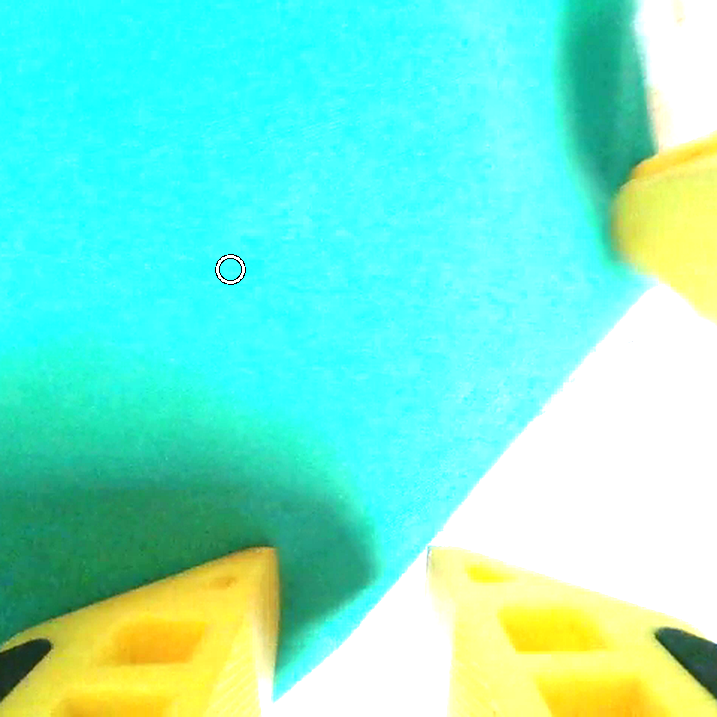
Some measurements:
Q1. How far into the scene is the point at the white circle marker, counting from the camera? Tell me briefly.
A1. It's 0.084 metres away.

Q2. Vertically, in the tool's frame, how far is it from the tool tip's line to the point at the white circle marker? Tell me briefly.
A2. Should be 0.047 metres up.

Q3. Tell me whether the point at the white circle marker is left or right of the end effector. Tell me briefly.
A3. I'd say left.

